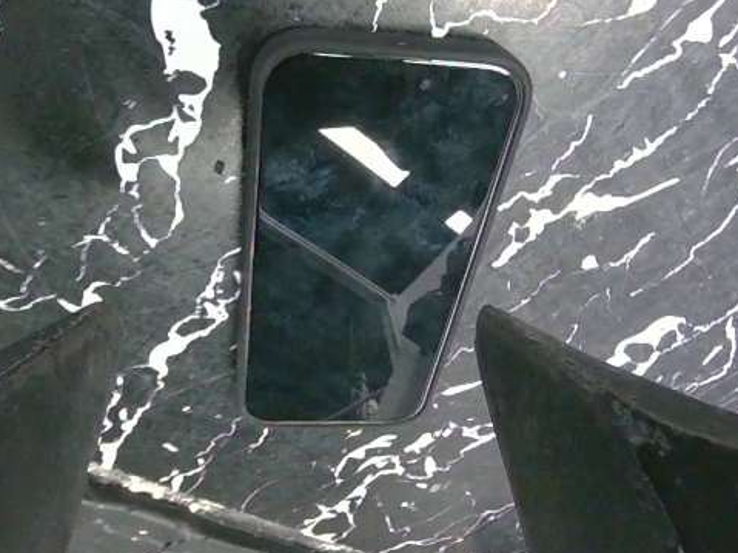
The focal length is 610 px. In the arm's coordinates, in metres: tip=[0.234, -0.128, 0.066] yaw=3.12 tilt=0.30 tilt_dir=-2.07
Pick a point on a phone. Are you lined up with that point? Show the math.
Phone: at (382, 134)
Going straight down, the gripper lands at: (279, 235)
Error right in the picture ≈ 0.027 m
Error up in the picture ≈ 0.032 m
Picture right, in the arm's axes = (cos(yaw), sin(yaw)) = (cos(3.12), sin(3.12)) = (-1.000, 0.022)
Picture up, in the arm's axes = (-sin(yaw), cos(yaw)) = (-0.022, -1.000)
Move = error right × picture right + error up × picture up = 0.027 × (-1.000, 0.022) + 0.032 × (-0.022, -1.000) = (-0.028, -0.031) m
Goal = tip + move = (0.234, -0.128) + (-0.028, -0.031) = (0.206, -0.159) m
Distance to move = √((-0.028)² + (-0.031)²) = 0.042 m
Lined up (within 0.02 m)? 0.042 ≥ 0.02, so no
